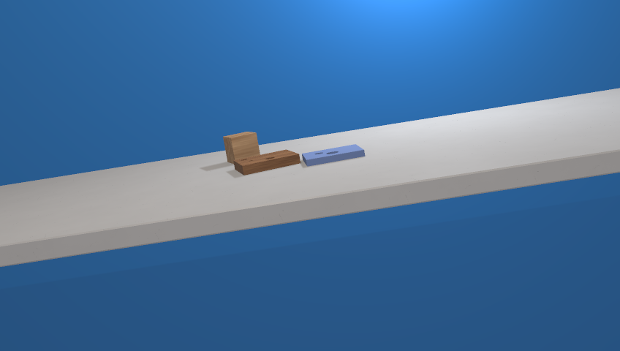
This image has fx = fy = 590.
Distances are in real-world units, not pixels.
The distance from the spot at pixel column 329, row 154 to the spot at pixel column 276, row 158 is 9 cm.
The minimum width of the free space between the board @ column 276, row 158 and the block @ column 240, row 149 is 5 cm.
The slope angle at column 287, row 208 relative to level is 90°.
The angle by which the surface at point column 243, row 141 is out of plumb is 0°.
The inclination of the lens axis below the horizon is 11°.
